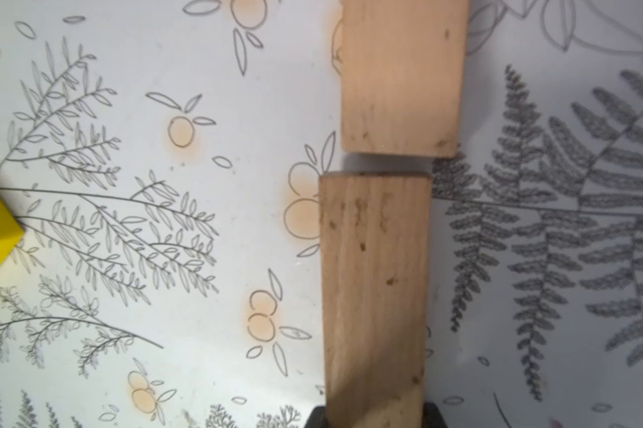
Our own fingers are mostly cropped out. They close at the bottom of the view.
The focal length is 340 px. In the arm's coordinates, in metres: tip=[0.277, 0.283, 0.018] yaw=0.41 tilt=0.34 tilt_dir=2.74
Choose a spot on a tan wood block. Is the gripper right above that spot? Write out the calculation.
Tan wood block: pixel (373, 321)
Spot straight below the gripper: (372, 424)
Gap right in the picture ≈ 0.001 m
Gap up in the picture ≈ 0.033 m
Picture right, in the arm's axes = (cos(yaw), sin(yaw)) = (cos(0.41), sin(0.41)) = (0.917, 0.399)
Picture up, in the arm's axes = (-sin(yaw), cos(yaw)) = (-0.399, 0.917)
Move = gap right × picture right + gap up × picture up = 0.001 × (0.917, 0.399) + 0.033 × (-0.399, 0.917) = (-0.012, 0.031) m
Target = tip + move = (0.277, 0.283) + (-0.012, 0.031) = (0.265, 0.314) m
Length of the move = √((-0.012)² + 0.031²) = 0.033 m
Lined up (within 0.02 m)? 0.033 ≥ 0.02, so no
